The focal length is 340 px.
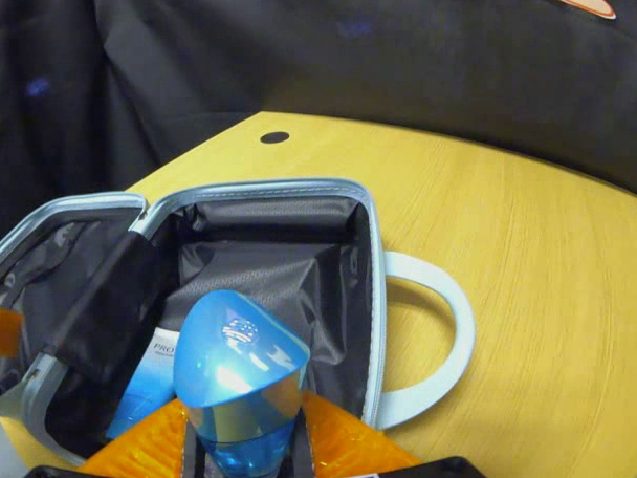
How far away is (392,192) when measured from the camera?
44.6 centimetres

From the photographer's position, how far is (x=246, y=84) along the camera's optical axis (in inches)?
26.82

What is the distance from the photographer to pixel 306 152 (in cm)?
55.6

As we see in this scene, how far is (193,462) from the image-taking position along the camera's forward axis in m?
0.075

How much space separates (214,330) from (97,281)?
0.658ft

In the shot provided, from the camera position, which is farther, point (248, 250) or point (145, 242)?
point (248, 250)

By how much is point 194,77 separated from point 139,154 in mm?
398

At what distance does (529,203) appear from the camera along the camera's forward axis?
40.8cm

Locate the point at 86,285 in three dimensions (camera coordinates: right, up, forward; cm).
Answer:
(-18.4, -4.2, 22.2)

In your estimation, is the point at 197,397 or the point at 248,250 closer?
the point at 197,397

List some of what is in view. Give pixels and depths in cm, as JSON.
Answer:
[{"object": "blue bottle", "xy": [238, 387], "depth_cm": 7.6}]

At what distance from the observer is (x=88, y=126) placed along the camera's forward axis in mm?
770

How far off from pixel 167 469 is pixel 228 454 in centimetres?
2.7

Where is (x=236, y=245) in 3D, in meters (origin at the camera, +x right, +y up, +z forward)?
(-0.089, -0.008, 0.361)

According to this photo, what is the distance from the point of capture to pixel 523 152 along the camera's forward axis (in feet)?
1.647

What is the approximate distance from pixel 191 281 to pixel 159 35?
767 mm

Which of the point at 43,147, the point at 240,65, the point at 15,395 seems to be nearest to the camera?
the point at 15,395

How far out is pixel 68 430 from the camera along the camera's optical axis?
14.8 cm
